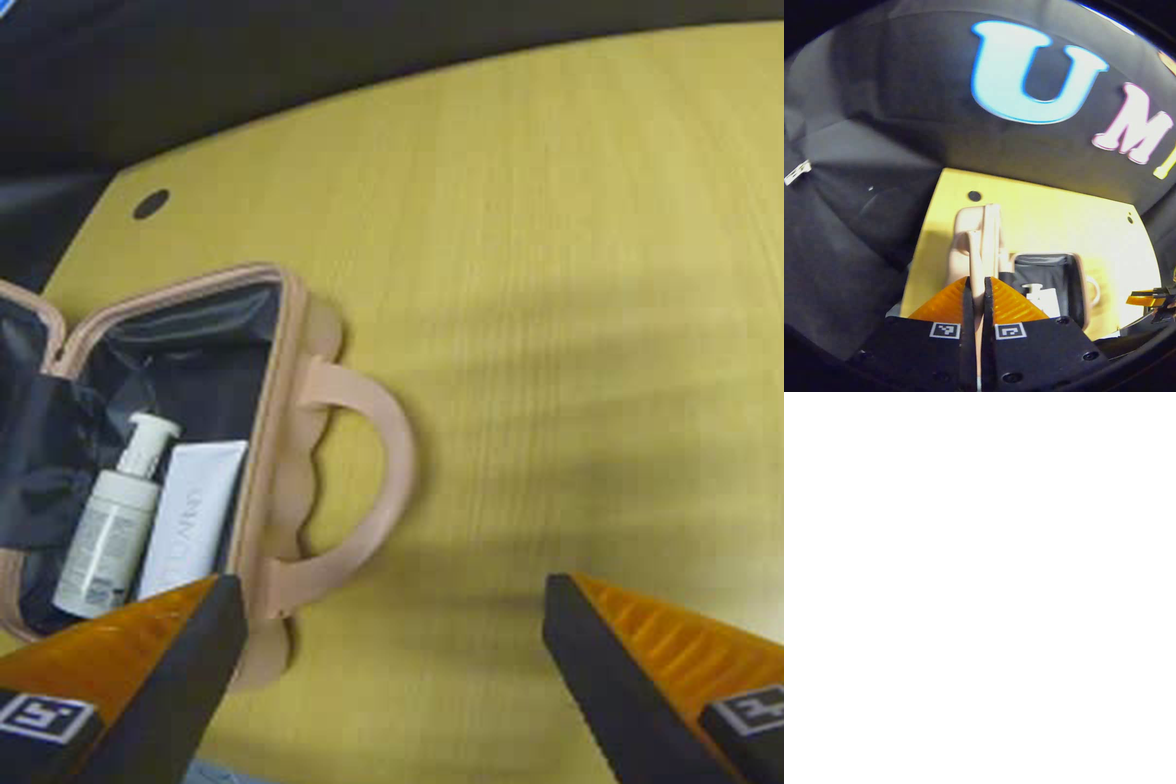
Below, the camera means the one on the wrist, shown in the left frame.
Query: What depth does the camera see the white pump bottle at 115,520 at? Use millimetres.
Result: Its depth is about 349 millimetres.
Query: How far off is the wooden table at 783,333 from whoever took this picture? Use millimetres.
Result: Depth: 251 millimetres.
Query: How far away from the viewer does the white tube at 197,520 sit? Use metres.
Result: It's roughly 0.342 metres from the lens.
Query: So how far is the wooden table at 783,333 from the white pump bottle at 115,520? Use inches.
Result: My estimate is 16.4 inches.
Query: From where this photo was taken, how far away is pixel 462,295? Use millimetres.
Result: Its depth is about 348 millimetres.
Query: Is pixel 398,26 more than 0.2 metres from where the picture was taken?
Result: Yes.
